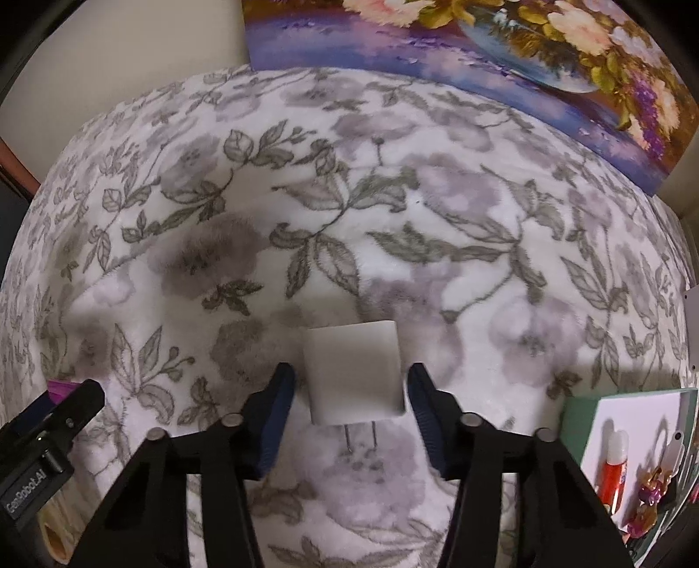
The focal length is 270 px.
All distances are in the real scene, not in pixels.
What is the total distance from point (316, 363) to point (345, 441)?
1.87 inches

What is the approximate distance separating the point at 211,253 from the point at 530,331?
19.9cm

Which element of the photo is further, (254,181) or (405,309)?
(254,181)

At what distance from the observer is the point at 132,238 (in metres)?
0.16

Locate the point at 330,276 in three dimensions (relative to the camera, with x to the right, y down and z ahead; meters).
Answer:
(-0.009, -0.013, 0.143)

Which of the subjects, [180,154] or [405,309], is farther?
[180,154]

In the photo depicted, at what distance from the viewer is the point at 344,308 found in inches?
5.45

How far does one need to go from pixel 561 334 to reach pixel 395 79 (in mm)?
267

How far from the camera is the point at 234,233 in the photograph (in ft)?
0.48

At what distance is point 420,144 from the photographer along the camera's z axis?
0.556 ft

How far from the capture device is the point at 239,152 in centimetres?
17.3

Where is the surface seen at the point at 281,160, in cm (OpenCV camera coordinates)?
(-4.7, -9.9, 16.8)

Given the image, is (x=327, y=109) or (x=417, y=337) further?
(x=327, y=109)

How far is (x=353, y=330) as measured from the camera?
110mm

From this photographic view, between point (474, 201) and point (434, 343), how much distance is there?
0.314ft

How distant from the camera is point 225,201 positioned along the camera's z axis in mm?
160

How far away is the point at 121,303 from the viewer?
14.1cm

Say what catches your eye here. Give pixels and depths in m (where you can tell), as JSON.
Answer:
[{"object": "flower painting", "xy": [481, 48]}, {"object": "white charger", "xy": [354, 372], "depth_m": 0.106}, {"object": "teal-rimmed tray", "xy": [572, 420]}]
